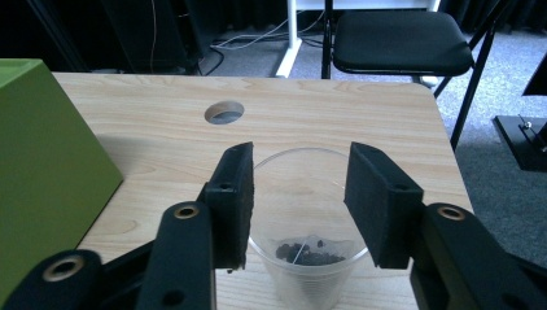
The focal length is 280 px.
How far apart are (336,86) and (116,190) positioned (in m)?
0.28

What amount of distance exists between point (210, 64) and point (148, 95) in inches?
58.13

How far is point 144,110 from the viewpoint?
0.37 metres

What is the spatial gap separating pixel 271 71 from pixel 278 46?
1.120 ft

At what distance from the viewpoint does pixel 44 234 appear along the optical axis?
201 mm

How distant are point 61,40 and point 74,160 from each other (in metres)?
1.38

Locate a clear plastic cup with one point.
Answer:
(309, 226)

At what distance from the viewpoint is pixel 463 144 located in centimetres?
108.5

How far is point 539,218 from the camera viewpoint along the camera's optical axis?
0.84 meters

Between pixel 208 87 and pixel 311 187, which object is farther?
pixel 208 87

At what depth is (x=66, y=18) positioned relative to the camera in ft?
4.04

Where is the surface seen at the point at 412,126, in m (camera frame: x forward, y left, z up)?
(0.303, -0.150, 0.031)

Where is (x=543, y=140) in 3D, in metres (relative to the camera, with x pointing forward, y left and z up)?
(1.011, -0.973, 0.051)

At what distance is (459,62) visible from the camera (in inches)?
28.26

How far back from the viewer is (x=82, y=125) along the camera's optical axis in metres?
0.23

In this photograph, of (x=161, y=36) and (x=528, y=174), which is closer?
(x=528, y=174)

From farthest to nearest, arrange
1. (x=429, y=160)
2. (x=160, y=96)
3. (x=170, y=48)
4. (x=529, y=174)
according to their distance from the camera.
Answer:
(x=170, y=48) > (x=529, y=174) > (x=160, y=96) > (x=429, y=160)

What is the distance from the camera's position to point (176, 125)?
34.1 cm
